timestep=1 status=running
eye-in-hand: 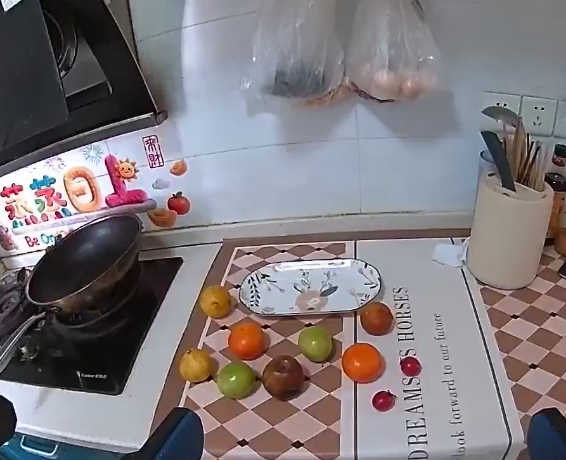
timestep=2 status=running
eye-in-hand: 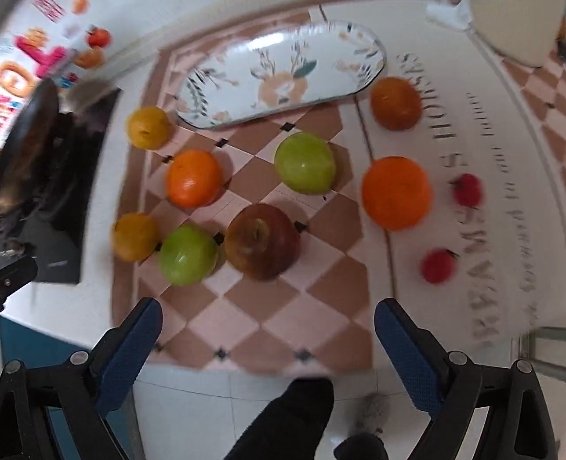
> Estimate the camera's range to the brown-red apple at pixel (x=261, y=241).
21.4 centimeters.
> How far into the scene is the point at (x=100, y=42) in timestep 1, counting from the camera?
63.1 centimeters.
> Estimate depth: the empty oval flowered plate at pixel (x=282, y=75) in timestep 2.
31.2 centimeters.
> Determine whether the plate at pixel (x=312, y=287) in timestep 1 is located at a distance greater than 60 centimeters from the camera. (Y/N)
Y.
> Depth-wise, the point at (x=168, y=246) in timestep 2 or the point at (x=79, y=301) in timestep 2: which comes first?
The point at (x=168, y=246) in timestep 2.
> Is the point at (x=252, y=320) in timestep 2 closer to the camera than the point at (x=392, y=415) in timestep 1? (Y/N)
Y.
